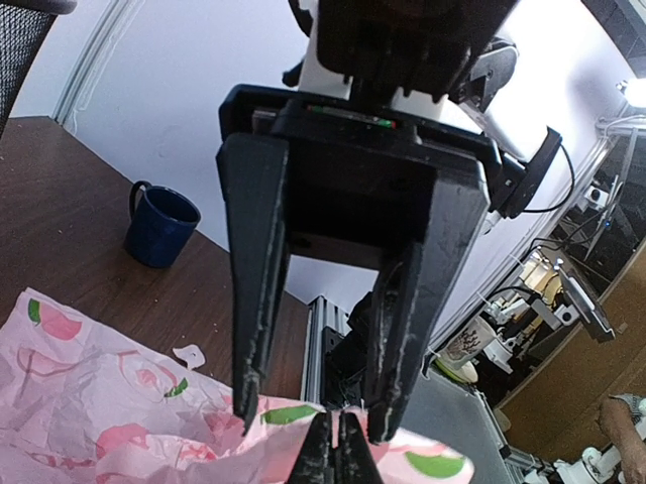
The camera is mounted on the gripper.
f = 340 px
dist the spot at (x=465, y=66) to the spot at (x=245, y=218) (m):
0.07
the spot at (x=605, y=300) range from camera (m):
2.08
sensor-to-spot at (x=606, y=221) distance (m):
0.49
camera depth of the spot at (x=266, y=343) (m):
0.09
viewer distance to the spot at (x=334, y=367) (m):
0.51
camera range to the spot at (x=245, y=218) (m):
0.09
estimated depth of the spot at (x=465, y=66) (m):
0.06
